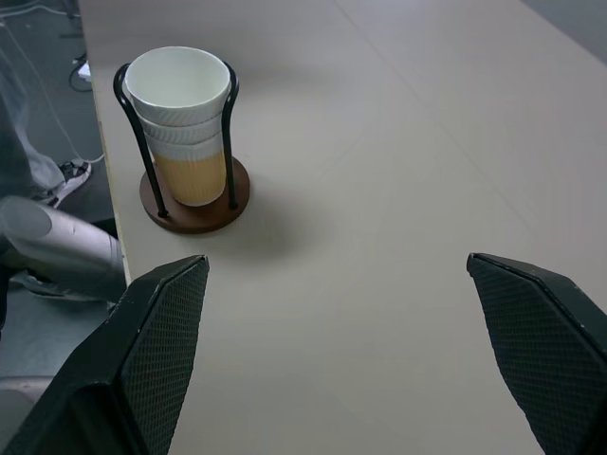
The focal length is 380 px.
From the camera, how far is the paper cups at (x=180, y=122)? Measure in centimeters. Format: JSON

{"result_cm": 26.0}

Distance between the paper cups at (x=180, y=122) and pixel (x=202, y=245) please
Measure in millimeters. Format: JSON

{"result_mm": 122}

